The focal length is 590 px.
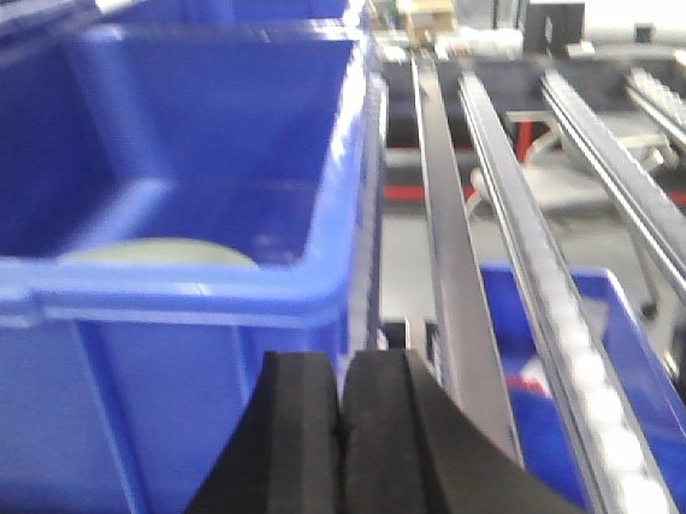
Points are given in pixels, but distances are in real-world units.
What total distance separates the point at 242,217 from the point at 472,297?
280 millimetres

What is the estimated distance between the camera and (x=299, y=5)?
1.047m

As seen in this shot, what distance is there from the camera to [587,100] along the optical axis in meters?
1.112

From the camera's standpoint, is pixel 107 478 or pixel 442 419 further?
pixel 107 478

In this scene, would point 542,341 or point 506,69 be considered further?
point 506,69

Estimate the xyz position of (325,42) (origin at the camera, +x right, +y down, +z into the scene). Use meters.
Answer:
(-0.018, -0.225, 0.617)

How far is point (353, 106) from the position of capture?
0.406m

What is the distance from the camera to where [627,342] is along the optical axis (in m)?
1.077

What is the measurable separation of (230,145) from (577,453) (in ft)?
1.557

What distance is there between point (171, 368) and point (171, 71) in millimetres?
464

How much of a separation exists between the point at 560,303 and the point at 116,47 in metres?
0.514

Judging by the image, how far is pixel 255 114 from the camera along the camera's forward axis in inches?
26.09

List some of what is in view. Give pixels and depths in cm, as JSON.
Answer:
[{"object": "green plate", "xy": [158, 250], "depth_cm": 50.5}, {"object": "blue bin", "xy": [197, 291], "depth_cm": 23.1}]

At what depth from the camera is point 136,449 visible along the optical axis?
0.301 meters

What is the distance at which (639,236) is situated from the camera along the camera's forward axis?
650 millimetres

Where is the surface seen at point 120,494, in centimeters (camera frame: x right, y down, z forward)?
(-11.5, 12.2, 31.6)

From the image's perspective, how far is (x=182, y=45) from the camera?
0.625 m

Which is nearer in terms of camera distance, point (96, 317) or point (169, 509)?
point (96, 317)
